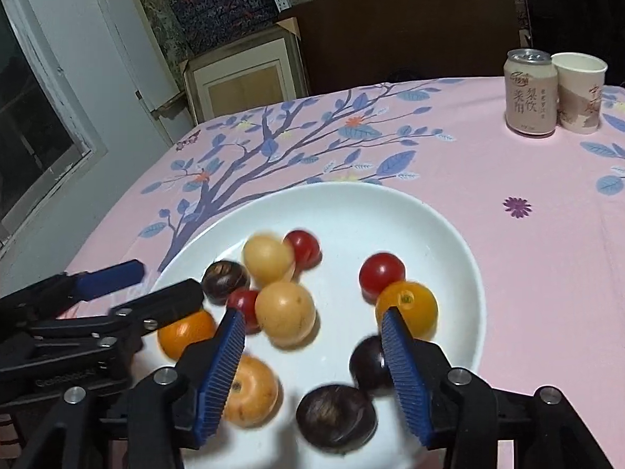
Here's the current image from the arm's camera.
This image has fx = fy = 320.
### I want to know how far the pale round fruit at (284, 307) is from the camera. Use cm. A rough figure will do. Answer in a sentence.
Seen from the camera, the pale round fruit at (284, 307) lies at a depth of 20 cm.

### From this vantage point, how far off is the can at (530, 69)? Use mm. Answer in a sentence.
Relative to the camera, the can at (530, 69) sits at a depth of 250 mm.

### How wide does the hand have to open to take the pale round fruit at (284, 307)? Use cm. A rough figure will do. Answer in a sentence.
Measured across, the pale round fruit at (284, 307) comes to 4 cm.

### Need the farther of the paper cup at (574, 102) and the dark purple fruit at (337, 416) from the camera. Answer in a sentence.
In this photo, of the paper cup at (574, 102) and the dark purple fruit at (337, 416), the more distant one is the paper cup.

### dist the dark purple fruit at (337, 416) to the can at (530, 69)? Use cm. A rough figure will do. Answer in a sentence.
The segment joining the dark purple fruit at (337, 416) and the can at (530, 69) has a length of 35 cm.

